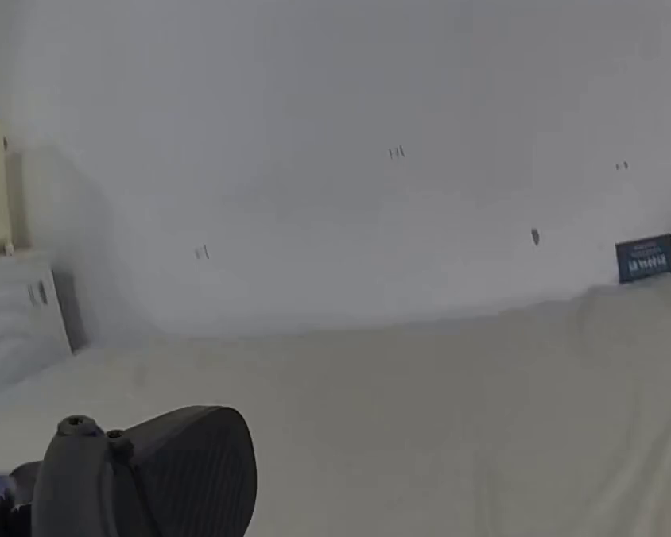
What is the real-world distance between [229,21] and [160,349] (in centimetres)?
98.0

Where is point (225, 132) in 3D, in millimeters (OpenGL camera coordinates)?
(-346, 389, -1319)

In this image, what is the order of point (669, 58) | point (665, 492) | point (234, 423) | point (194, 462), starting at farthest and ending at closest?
point (669, 58) → point (665, 492) → point (234, 423) → point (194, 462)

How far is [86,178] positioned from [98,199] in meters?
0.102

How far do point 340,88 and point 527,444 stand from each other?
1.021 metres

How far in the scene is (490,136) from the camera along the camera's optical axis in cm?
110.2

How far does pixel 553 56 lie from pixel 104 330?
1.750 metres

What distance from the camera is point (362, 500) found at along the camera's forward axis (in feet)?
1.628

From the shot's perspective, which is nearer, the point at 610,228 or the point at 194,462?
the point at 194,462

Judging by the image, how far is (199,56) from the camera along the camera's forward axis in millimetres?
1311

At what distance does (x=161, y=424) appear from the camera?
0.091 m

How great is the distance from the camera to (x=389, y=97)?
1.162 m

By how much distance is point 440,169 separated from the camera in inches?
45.43

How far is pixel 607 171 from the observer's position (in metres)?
1.024

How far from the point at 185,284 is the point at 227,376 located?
53.9 centimetres

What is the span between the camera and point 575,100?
101.7 cm

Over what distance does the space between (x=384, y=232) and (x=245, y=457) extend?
1137 mm

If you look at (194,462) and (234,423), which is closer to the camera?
(194,462)

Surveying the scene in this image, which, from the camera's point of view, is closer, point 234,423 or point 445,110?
point 234,423

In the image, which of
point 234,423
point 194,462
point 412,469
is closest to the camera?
point 194,462

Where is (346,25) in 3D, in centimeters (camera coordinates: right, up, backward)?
(-0.3, 67.7, -116.3)

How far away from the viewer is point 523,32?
102.5 cm

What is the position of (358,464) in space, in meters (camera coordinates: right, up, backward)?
(0.016, -0.258, -0.574)
